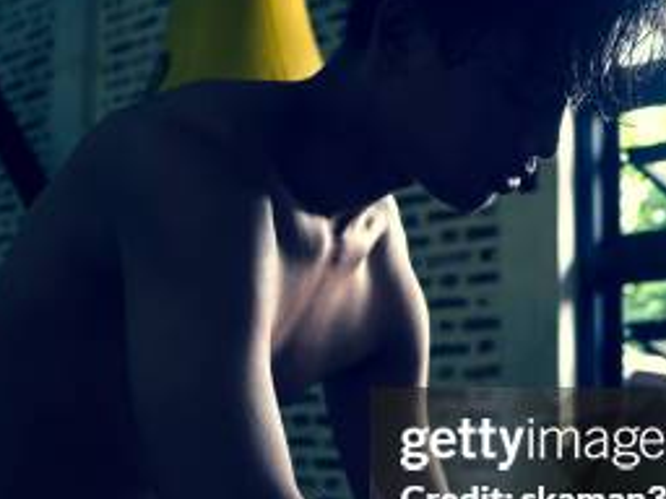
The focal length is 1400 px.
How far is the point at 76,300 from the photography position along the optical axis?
4.56 feet

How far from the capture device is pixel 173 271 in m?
1.27

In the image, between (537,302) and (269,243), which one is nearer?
(269,243)

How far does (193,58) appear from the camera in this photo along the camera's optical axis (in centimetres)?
313

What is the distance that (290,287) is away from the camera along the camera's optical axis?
1.53 meters

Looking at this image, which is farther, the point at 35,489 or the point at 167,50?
the point at 167,50

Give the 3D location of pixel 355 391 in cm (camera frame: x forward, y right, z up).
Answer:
(180, 3, -18)

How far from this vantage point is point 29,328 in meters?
1.40

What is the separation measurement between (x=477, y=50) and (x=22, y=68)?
14.4 ft

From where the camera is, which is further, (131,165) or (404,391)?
(404,391)

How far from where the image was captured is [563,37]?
1435mm

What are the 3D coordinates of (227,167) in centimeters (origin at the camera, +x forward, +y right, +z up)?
(136, -10, 8)

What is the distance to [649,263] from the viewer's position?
373cm

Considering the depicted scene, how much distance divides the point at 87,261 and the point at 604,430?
264 centimetres

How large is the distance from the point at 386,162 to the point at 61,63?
13.0ft

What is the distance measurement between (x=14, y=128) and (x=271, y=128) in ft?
11.7

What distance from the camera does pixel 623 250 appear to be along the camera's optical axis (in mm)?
3805

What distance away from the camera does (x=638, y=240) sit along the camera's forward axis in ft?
12.4

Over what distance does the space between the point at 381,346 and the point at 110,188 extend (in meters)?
0.54

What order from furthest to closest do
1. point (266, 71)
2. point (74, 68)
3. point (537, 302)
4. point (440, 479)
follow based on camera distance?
point (74, 68) > point (537, 302) > point (266, 71) > point (440, 479)

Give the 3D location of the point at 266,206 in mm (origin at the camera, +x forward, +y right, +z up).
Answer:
(1348, -64, 41)

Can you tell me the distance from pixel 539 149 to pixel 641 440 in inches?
99.7

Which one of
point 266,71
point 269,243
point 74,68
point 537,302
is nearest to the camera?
point 269,243
